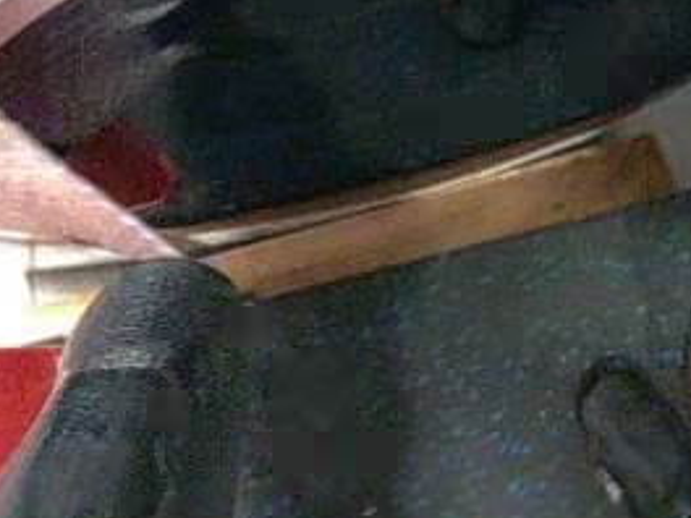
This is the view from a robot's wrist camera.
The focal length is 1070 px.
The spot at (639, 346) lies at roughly 752 mm from the camera.
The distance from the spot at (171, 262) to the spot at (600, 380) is 675 mm.
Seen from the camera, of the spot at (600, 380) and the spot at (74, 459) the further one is the spot at (600, 380).
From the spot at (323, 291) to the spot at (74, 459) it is 686 mm.
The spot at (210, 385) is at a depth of 81 mm.
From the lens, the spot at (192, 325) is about 84 mm away.
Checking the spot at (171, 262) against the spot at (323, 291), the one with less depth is the spot at (171, 262).
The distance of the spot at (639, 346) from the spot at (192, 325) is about 706 mm.
